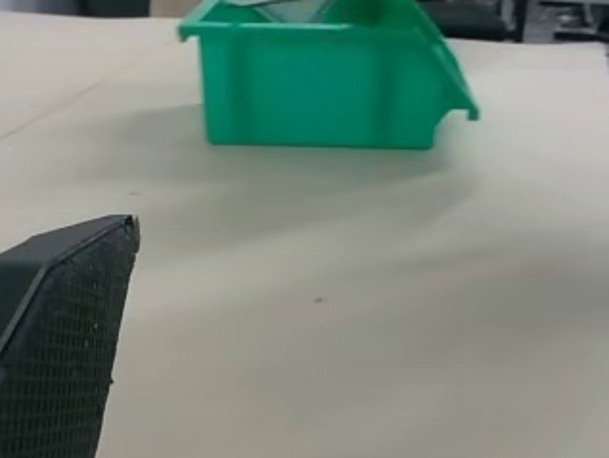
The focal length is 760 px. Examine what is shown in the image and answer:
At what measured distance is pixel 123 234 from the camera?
10.0 centimetres

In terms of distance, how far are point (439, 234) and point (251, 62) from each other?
0.165m

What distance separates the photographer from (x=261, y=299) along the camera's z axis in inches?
12.97

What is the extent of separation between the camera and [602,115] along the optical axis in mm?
552

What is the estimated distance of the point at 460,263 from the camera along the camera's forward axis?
0.356m

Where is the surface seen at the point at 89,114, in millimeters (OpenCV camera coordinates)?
(-154, -83, 546)

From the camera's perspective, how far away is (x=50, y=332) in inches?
2.91

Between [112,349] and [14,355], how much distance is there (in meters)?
0.028

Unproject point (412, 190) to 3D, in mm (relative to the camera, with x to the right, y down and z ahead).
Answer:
(62, -22, 430)

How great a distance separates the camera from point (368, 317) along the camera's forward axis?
317 millimetres

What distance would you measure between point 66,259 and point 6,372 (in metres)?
0.018

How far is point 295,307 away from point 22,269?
0.249 metres

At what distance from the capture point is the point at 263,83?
46.7cm

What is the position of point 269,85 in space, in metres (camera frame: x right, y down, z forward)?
(-0.022, -0.089, 0.468)

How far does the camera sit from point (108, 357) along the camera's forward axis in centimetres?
9.2

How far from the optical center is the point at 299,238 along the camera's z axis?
37.8 cm
